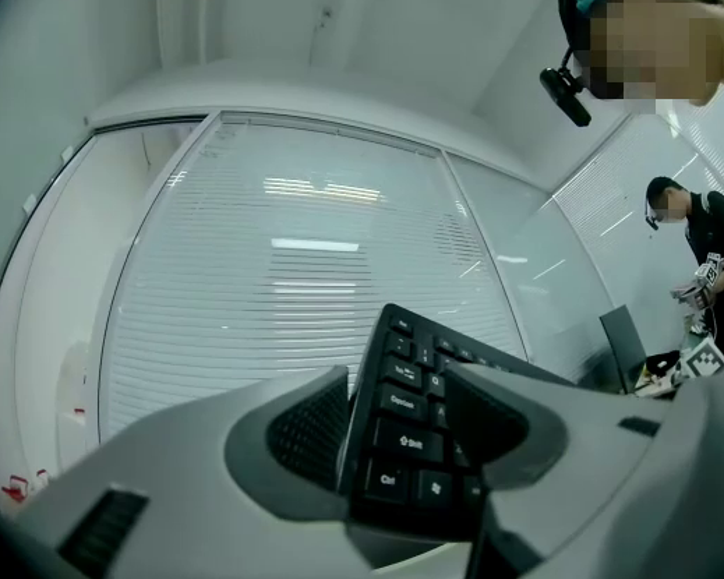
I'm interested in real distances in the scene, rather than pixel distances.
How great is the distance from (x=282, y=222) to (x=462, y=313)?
24.20 inches

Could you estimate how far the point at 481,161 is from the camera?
1079 mm

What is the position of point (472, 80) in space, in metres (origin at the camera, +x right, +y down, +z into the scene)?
(1.056, -2.153, 1.358)

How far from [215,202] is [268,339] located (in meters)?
0.47

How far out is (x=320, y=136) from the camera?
0.85 metres

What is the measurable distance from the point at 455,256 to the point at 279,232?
0.59 m

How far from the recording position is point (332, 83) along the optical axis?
1.10 m

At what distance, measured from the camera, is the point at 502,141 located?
4.720 feet

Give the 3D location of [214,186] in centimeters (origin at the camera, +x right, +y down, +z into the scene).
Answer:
(-51.0, -33.1, 60.3)

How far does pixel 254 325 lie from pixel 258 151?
2.281 ft

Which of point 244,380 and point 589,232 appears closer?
point 244,380

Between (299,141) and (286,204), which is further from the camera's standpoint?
(299,141)

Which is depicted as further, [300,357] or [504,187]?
[504,187]

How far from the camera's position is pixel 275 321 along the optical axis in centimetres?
48.7

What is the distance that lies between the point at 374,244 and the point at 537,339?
68.9 cm

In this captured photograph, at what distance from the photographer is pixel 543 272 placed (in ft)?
2.55

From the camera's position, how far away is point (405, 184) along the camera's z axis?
820 mm

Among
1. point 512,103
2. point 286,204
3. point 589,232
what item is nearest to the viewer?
point 286,204

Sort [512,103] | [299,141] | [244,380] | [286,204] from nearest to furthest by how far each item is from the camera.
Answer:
1. [244,380]
2. [286,204]
3. [299,141]
4. [512,103]

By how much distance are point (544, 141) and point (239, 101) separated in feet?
7.77

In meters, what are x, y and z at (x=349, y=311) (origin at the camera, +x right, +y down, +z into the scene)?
(-0.032, 0.057, 0.536)

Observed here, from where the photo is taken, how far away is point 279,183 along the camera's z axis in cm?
66.7

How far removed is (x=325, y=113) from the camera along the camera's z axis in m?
0.87
